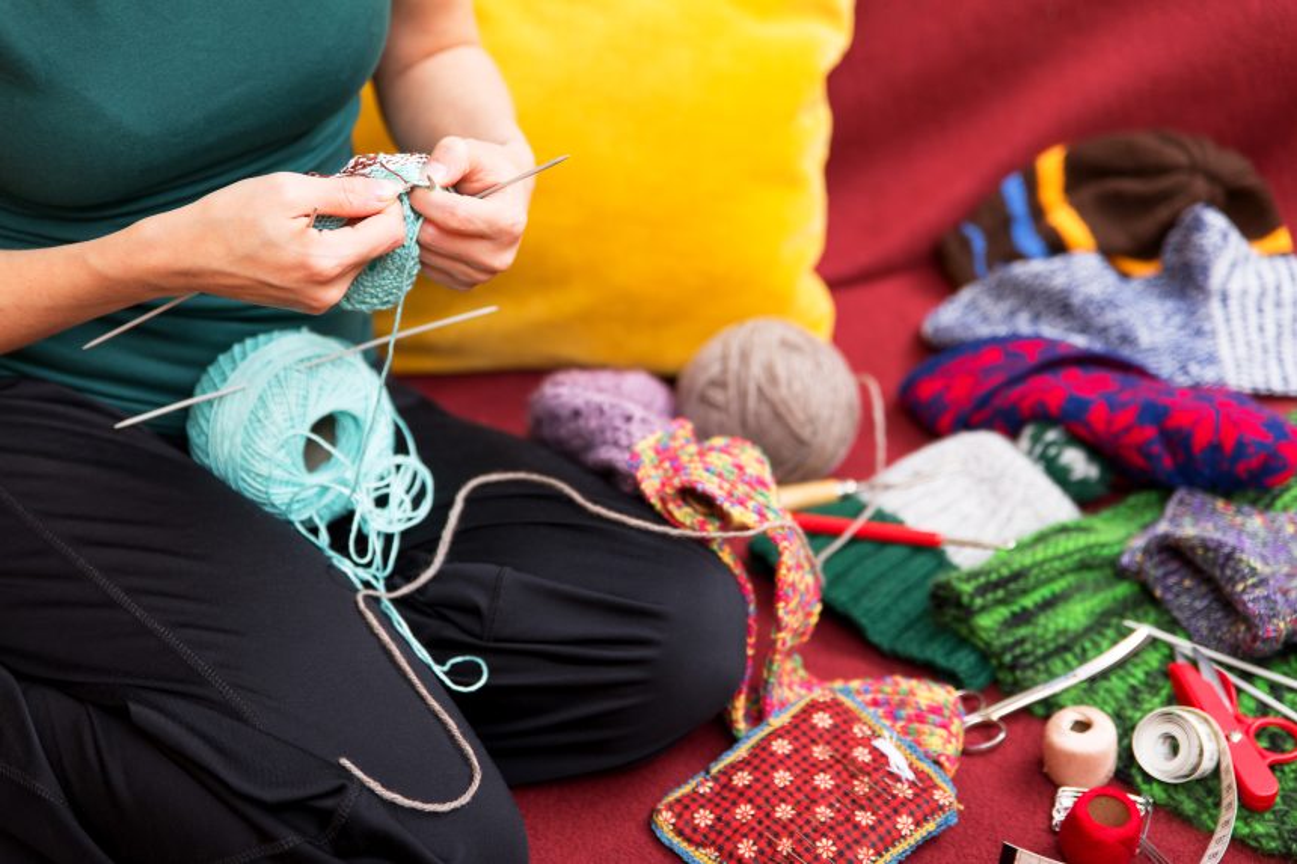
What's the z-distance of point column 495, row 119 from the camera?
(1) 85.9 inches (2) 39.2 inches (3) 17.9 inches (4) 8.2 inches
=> (2) 39.2 inches
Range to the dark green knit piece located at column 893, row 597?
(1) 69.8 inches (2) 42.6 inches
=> (2) 42.6 inches
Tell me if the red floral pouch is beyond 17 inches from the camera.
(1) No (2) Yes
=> (2) Yes
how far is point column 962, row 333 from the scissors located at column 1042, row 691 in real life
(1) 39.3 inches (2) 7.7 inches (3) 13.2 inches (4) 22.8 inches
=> (3) 13.2 inches
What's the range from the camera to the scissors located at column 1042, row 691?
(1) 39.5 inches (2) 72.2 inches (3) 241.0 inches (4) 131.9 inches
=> (1) 39.5 inches
